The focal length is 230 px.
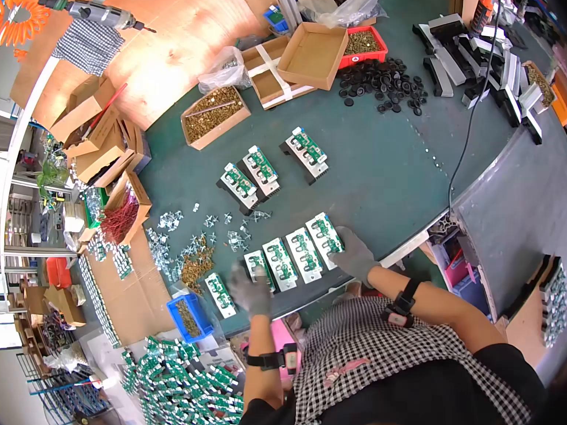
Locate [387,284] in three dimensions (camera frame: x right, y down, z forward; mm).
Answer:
(193, 132, 371)

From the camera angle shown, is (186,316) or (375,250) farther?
(186,316)

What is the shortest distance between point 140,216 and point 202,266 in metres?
0.266

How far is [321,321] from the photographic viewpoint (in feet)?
2.018

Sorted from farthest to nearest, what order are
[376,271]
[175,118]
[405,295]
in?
1. [175,118]
2. [376,271]
3. [405,295]

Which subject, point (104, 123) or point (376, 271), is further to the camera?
point (104, 123)

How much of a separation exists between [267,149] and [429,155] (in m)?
0.438

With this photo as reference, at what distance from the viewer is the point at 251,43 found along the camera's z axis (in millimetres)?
603

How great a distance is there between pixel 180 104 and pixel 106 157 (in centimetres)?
34.7

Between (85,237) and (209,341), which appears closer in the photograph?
(209,341)

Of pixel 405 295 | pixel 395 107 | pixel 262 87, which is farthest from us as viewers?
pixel 262 87

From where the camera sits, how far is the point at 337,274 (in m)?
0.529

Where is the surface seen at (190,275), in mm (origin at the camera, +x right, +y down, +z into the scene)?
(-281, 199, 637)

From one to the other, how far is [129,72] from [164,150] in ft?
1.130

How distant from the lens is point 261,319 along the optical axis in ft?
1.389

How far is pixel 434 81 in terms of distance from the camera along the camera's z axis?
0.466 m

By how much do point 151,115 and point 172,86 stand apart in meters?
0.158

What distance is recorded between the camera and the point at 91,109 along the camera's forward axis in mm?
473

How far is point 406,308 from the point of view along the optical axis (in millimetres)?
338

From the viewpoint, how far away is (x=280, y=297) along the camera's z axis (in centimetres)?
53.7

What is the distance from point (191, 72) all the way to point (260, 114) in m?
0.352

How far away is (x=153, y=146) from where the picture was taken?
2.483ft

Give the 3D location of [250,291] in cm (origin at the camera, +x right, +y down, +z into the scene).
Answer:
(-7.0, 17.2, 47.0)
